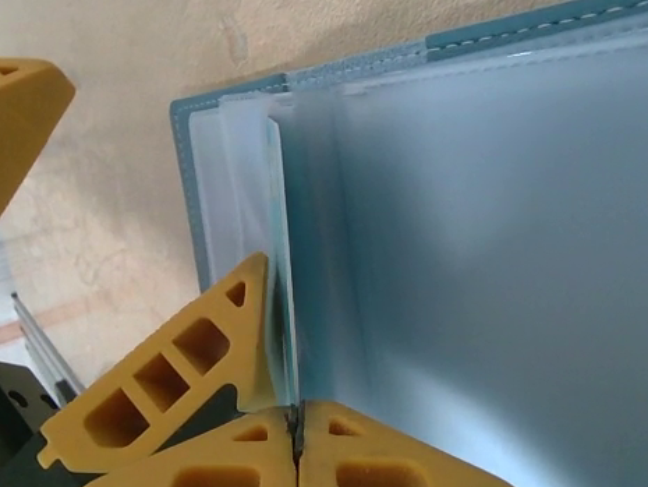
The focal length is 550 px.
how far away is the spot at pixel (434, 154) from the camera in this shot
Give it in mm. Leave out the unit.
95
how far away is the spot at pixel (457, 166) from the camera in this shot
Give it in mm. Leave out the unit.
92
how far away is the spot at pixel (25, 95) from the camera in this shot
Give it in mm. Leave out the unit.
166
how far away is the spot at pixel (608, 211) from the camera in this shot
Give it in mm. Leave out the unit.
74
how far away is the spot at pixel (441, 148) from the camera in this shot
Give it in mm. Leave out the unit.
94
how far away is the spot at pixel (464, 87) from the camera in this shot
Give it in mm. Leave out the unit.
87
